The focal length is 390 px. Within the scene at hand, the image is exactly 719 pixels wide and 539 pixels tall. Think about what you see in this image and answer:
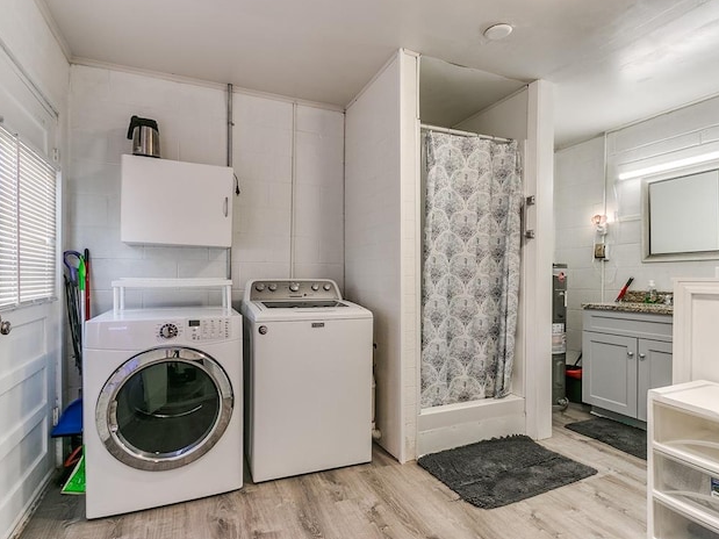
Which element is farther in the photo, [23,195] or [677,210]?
[677,210]

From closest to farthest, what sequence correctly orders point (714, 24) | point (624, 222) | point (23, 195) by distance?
point (23, 195) → point (714, 24) → point (624, 222)

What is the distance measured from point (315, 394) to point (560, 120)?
3.04 m

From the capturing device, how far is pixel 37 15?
188cm

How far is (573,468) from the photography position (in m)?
2.24

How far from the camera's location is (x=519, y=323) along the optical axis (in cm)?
273

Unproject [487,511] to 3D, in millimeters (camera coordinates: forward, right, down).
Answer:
(1855, 601, 1140)

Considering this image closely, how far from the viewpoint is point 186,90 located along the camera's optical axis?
2.72 m

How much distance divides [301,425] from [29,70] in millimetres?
2167

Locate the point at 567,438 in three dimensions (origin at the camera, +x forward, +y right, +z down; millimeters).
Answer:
(2708, 1427, 1161)

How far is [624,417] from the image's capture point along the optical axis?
294 centimetres

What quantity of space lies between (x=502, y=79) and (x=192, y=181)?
2.17 m

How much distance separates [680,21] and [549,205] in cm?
114

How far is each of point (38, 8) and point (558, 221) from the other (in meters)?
4.29

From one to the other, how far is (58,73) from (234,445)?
2.29 m

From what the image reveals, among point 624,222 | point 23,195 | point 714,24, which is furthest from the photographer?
point 624,222

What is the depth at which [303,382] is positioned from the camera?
2.16m

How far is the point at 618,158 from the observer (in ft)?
11.6

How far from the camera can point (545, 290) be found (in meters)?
2.70

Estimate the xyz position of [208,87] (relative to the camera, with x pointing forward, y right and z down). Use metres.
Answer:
(2.77, -1.07, -1.29)

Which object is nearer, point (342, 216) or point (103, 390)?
point (103, 390)

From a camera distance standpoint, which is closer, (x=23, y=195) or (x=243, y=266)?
(x=23, y=195)

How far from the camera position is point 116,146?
100 inches
